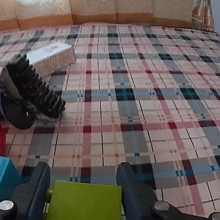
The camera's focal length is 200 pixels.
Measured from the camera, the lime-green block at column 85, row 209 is 9.1 cm away.
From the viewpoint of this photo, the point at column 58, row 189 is 9.8 cm away.
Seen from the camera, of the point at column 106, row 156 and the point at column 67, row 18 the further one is the point at column 67, row 18.
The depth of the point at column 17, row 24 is 44.3 cm.
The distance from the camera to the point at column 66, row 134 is 17.7 cm.
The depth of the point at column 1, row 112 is 18.2 cm.
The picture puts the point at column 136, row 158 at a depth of 15.9 cm.
